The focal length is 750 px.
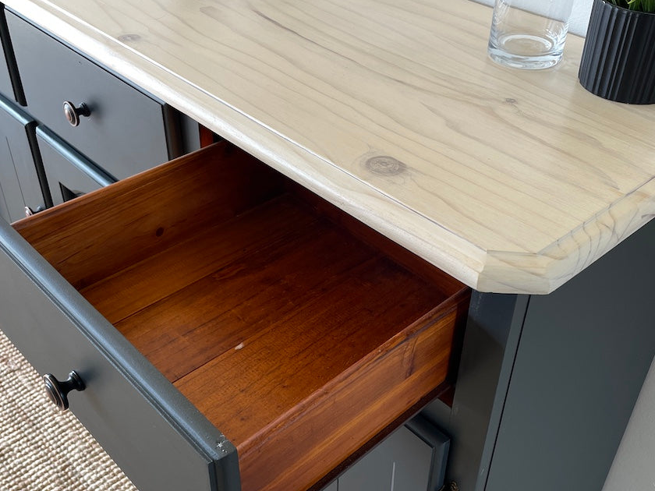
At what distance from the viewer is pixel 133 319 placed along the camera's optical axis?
72 cm

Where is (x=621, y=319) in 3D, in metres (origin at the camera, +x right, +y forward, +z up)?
(0.30, 0.75, -0.08)

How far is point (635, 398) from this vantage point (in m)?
0.95

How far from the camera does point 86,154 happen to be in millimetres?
1024

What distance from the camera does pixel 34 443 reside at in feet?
4.59

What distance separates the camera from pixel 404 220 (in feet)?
1.71

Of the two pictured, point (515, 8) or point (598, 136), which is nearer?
point (598, 136)

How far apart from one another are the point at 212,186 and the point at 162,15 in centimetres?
20

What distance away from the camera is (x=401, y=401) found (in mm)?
601

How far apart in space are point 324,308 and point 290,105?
20cm

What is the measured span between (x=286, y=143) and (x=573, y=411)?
436mm

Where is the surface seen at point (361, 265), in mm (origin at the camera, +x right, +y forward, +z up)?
(36, 793, -21)

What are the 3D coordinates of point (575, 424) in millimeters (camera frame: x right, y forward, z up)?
(275, 819, -199)

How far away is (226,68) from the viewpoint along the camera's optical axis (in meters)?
0.72

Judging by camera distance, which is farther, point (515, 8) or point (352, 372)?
point (515, 8)

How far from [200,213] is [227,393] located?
24cm

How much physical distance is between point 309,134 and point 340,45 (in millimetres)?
200

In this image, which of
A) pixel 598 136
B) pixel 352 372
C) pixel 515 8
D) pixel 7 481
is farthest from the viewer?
pixel 7 481

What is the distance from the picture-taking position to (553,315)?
24.4 inches

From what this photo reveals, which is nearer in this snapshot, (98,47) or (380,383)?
(380,383)

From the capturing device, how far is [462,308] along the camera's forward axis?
1.98 ft

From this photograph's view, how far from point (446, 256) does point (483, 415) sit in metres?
0.21

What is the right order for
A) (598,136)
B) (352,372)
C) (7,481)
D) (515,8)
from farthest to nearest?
1. (7,481)
2. (515,8)
3. (598,136)
4. (352,372)
